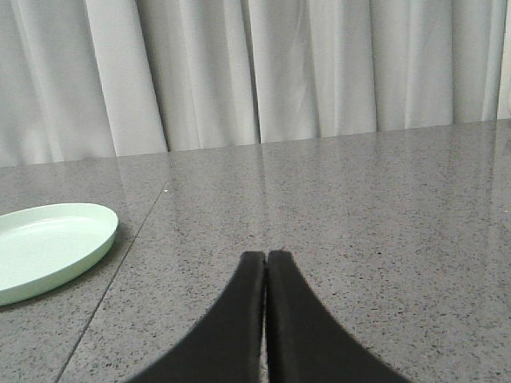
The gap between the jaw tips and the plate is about 42 centimetres.
